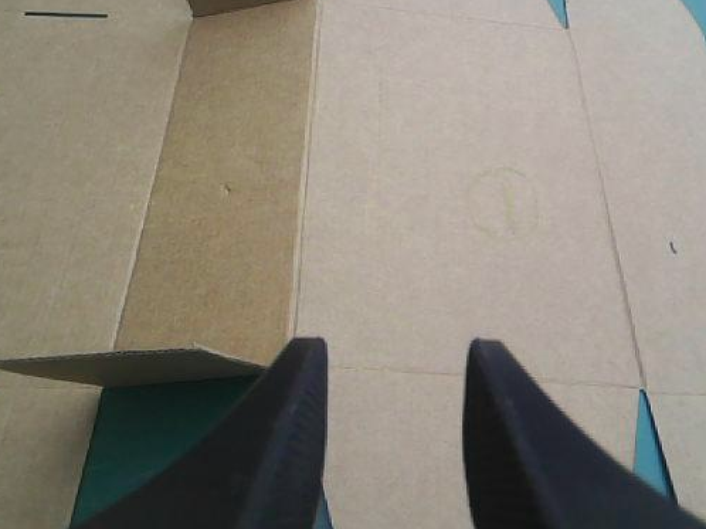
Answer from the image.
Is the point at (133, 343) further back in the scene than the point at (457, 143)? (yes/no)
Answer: no
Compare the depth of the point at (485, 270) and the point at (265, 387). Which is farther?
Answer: the point at (485, 270)
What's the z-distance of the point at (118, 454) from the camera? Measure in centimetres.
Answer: ~35.9 cm
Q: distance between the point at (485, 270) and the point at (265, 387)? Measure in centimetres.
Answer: ~31.4 cm
